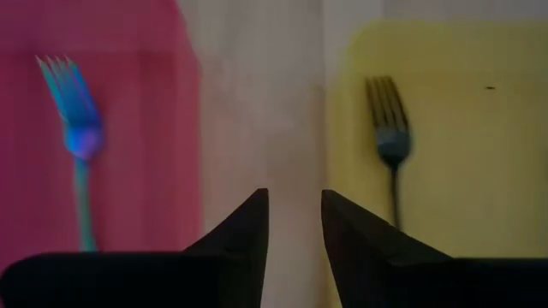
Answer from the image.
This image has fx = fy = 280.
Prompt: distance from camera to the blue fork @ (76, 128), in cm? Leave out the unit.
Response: 20.1

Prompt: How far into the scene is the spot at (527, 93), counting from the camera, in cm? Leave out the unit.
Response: 22.0

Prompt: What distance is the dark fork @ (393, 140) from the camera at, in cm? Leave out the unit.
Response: 20.6

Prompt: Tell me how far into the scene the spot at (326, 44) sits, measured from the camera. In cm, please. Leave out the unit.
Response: 21.4

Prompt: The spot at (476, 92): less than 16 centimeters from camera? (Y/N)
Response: N

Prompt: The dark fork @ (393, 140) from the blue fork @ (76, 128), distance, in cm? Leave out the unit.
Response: 23.4

